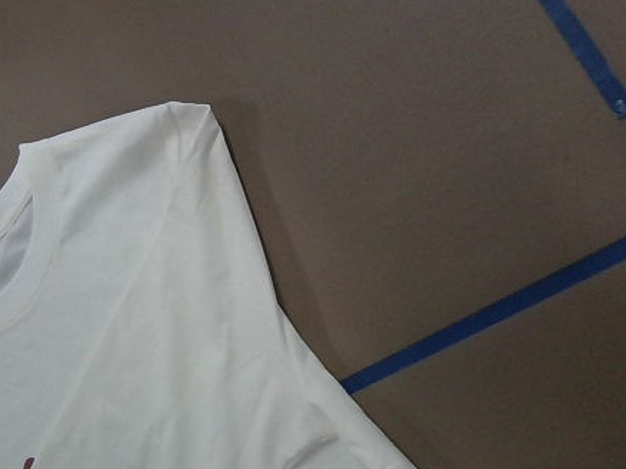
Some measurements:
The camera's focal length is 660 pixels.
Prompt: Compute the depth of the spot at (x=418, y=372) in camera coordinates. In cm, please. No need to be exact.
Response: 37 centimeters

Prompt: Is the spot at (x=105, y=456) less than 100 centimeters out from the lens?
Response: yes

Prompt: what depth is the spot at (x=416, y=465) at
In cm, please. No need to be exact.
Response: 38 centimeters

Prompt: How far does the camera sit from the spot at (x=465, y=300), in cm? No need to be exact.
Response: 36 centimeters

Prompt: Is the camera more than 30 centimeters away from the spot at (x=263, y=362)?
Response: yes

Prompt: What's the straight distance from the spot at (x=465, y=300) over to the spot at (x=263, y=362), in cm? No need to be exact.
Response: 13 centimeters

